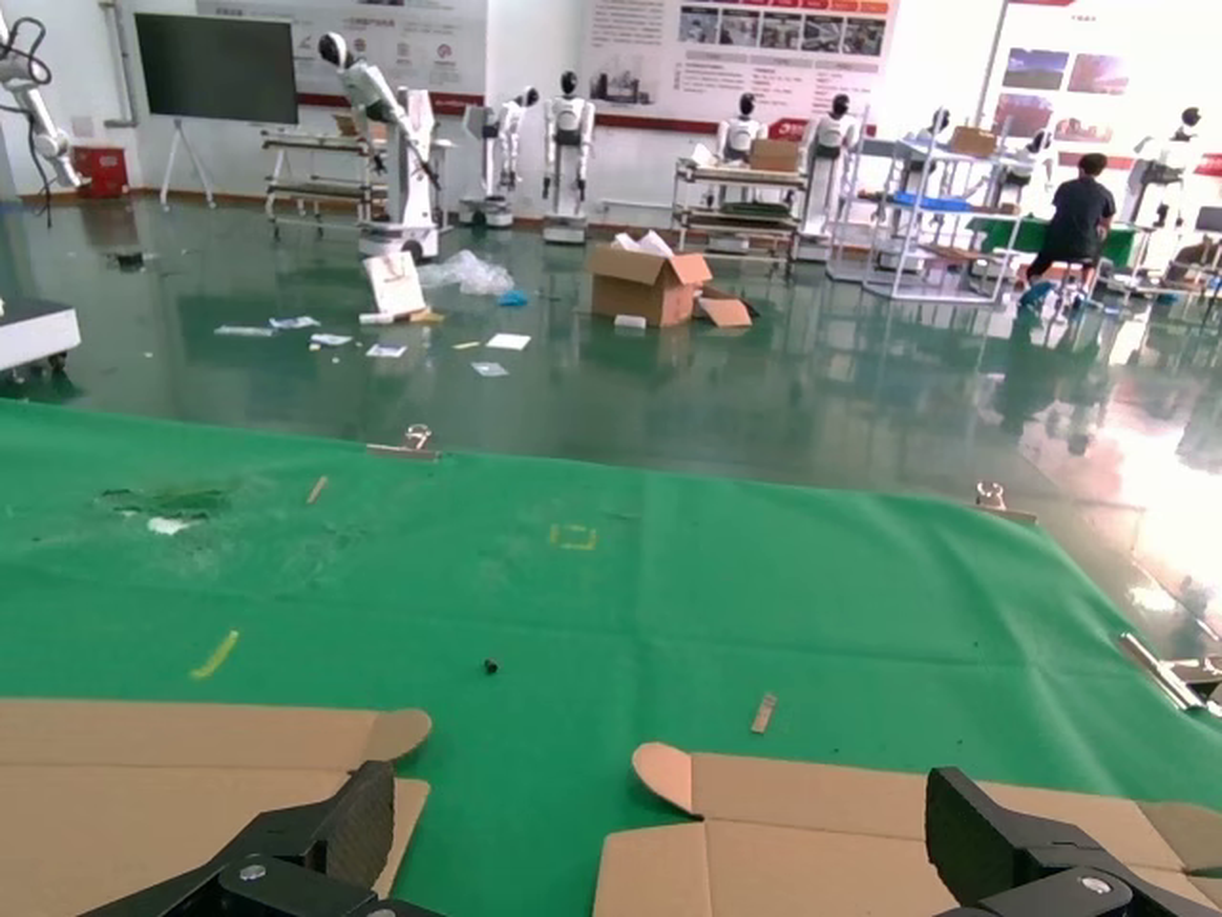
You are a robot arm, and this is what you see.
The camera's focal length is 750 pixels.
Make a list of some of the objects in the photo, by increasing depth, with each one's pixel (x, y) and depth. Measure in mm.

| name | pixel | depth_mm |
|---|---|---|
| flattened cardboard box | [102, 803] | 336 |
| flattened cardboard box | [772, 837] | 354 |
| metal binder clip | [417, 438] | 788 |
| flattened cardboard box | [661, 291] | 3969 |
| clear plastic bag | [474, 276] | 4791 |
| white humanoid robot | [1163, 165] | 5120 |
| white humanoid robot | [409, 226] | 5235 |
| white humanoid robot | [825, 142] | 5565 |
| white humanoid robot | [737, 134] | 5631 |
| white humanoid robot | [569, 119] | 5987 |
| red box | [104, 170] | 6386 |
| white humanoid robot | [497, 132] | 6387 |

